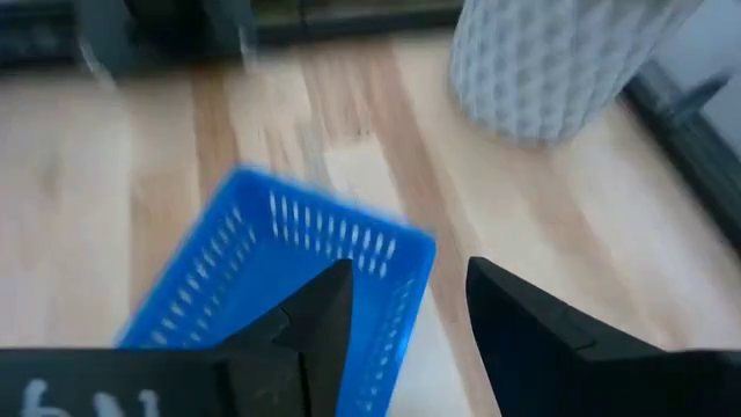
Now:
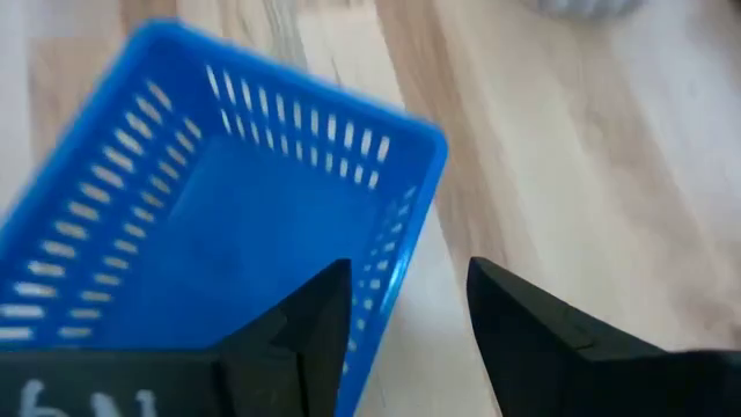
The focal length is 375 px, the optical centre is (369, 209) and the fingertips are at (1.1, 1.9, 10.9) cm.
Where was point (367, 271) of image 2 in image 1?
[381, 342]
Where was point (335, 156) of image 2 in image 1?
[355, 253]
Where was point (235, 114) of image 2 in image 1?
[284, 225]
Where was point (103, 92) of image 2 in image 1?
[210, 216]
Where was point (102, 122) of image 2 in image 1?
[206, 235]
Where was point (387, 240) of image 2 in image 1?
[395, 315]
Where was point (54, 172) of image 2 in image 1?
[176, 269]
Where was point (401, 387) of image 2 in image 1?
out of view
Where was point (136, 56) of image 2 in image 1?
[232, 193]
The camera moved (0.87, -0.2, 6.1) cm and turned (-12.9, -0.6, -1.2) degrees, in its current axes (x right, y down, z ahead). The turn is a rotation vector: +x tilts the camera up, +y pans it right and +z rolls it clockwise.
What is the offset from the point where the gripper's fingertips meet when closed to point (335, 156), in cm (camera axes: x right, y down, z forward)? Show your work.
Match in image 1: (355, 253)
Lens distortion: small
With the camera's turn undone = (355, 253) rotated by (12.9, 0.6, 1.2) degrees = (359, 168)
Shift in x = 359 − 335 = 24 px
Pixels from centre = 359 − 369 = -10 px
Depth = (focal length × move right − pixels from centre × move ahead) / shift = (375 × 0.87 − (-10) × 6.1) / 24 = (326.25 − (-61)) / 24 = 387.25 / 24 = 16.1 cm
Right of the camera = (x − centre x) × depth / focal length = (335 − 369) × 16.1 / 375 = -1.5 cm
Down from the camera = (y − centre y) × depth / focal length = (156 − 209) × 16.1 / 375 = -2.3 cm
Offset = (right, down, depth) − fingertips = (-1.5, -2.3, 16.1) − (1.1, 1.9, 10.9) = (-2.6, -4.2, 5.2) cm
If I closed now, would that point be between the fingertips? no
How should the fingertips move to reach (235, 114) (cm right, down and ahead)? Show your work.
Match in image 1: (284, 225)
Lens distortion: small
With the camera's turn undone = (284, 225) rotated by (12.9, 0.6, 1.2) degrees = (287, 138)
Shift in x = 287 − 235 = 52 px
Pixels from centre = 287 − 369 = -82 px
Depth = (focal length × move right − pixels from centre × move ahead) / shift = (375 × 0.87 − (-82) × 6.1) / 52 = (326.25 − (-500.2)) / 52 = 826.45 / 52 = 15.9 cm
Right of the camera = (x − centre x) × depth / focal length = (235 − 369) × 15.9 / 375 = -5.7 cm
Down from the camera = (y − centre y) × depth / focal length = (114 − 209) × 15.9 / 375 = -4.0 cm
Offset = (right, down, depth) − fingertips = (-5.7, -4.0, 15.9) − (1.1, 1.9, 10.9) = (-6.8, -5.9, 5.0) cm
If I closed now, would that point be between the fingertips? no
